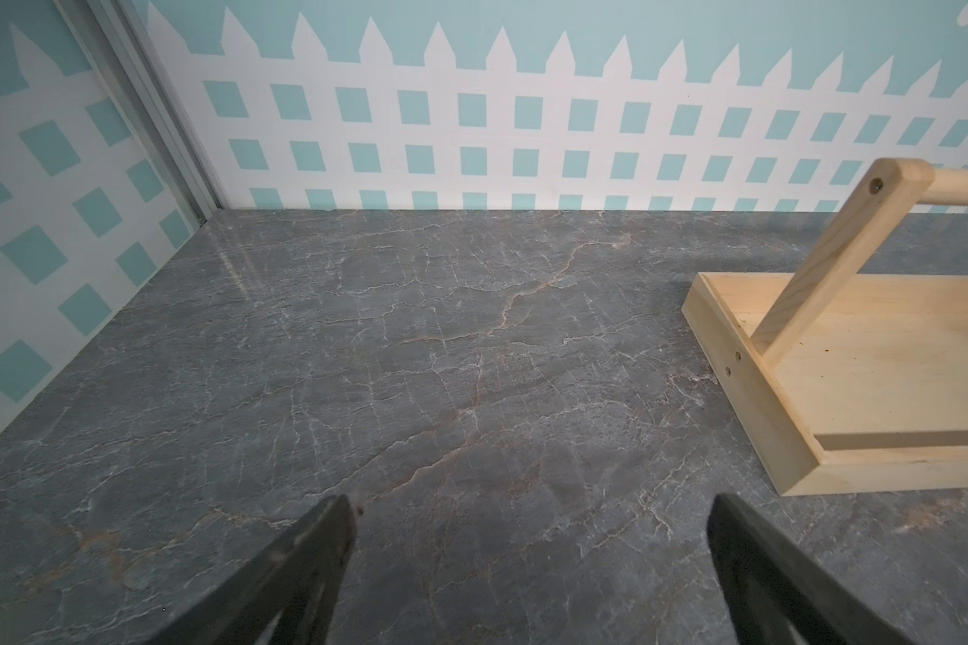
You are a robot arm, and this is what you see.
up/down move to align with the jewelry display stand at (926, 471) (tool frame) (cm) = 7.2 down
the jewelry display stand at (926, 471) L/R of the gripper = right
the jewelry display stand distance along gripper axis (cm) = 7.6
